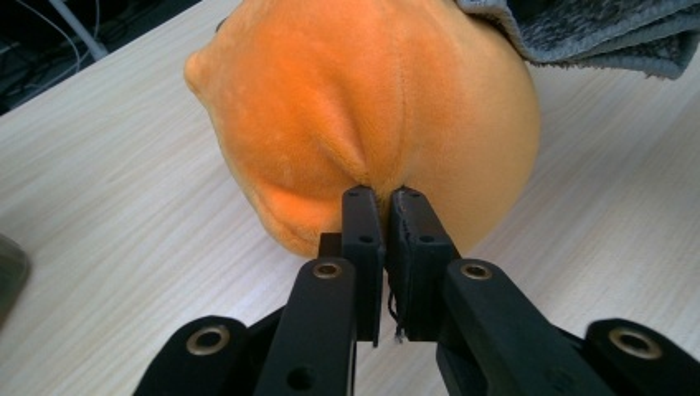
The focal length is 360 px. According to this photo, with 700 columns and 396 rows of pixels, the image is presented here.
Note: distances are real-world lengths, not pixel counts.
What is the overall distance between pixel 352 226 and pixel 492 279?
1.26 inches

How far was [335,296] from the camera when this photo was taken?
0.07 m

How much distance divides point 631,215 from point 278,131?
17.0 cm

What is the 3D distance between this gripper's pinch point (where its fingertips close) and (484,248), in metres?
0.09

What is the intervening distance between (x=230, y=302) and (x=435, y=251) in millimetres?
137

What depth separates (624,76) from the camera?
22.1 cm

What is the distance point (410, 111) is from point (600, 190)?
0.422ft

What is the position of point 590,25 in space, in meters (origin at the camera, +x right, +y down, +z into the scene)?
(0.087, -0.061, 0.127)

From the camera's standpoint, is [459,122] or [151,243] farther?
[151,243]

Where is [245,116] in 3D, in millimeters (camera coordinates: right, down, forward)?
(-36, -29, 126)

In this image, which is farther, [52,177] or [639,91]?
[52,177]

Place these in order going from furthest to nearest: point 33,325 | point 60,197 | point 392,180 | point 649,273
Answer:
1. point 60,197
2. point 33,325
3. point 649,273
4. point 392,180

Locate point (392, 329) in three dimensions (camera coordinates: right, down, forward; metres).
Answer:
(0.020, 0.059, 0.160)

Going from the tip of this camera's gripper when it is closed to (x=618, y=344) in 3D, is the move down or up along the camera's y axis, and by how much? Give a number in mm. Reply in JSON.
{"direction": "down", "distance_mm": 16}

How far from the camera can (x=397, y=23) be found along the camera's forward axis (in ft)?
0.37

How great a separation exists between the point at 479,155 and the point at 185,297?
0.527ft

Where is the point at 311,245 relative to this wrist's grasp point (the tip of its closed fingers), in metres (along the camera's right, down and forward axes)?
(-0.022, 0.009, 0.001)

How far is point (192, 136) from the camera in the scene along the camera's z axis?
259 millimetres

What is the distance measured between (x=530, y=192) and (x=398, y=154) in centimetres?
12.0

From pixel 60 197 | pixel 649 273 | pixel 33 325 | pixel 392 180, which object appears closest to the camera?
pixel 392 180

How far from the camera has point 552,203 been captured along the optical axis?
18.1 centimetres

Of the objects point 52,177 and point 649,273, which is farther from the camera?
point 52,177

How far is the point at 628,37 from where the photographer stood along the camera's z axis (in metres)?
0.13

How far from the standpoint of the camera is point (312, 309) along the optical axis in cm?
6.1

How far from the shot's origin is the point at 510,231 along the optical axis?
0.580ft

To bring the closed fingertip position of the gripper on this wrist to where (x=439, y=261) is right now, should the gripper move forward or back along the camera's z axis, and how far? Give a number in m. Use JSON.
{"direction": "back", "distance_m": 0.035}

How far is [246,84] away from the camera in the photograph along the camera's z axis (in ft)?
0.41
